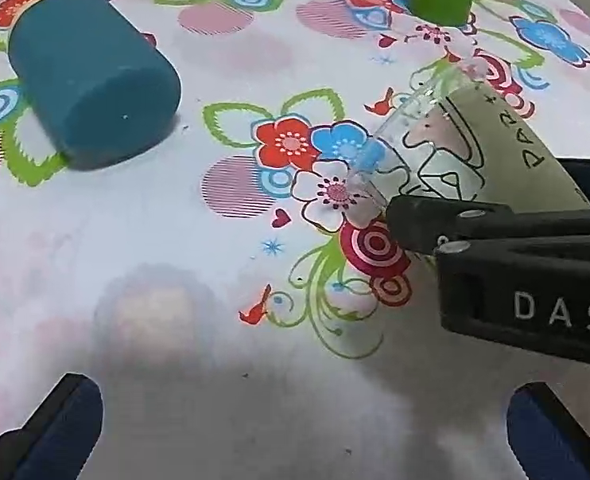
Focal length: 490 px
> At what distance from the camera does the surface at [433, 192] appear?
A. 116 centimetres
B. 16 centimetres
C. 60 centimetres
D. 31 centimetres
B
> Say the depth of the cup at [464, 153].
A. 4 centimetres
B. 2 centimetres
C. 15 centimetres
D. 7 centimetres
C
> The surface at [342, 450] is it farther from camera than the surface at [551, 369]?
A. No
B. Yes
A
> What is the depth value of the flowered tablecloth at [169, 319]?
A. 26 centimetres
B. 17 centimetres
C. 7 centimetres
D. 11 centimetres
B
> depth from camera for the surface at [269, 199]
A. 21 centimetres
B. 5 centimetres
C. 10 centimetres
D. 2 centimetres
A
> What's the front-to-back distance from the surface at [242, 358] to the surface at [71, 35], relative to the camera?
A. 7 centimetres
B. 2 centimetres
C. 16 centimetres
D. 3 centimetres
D
> How far is the cup at [464, 153] from the flowered tablecloth at [169, 319]?
A. 6 centimetres
B. 12 centimetres
C. 23 centimetres
B
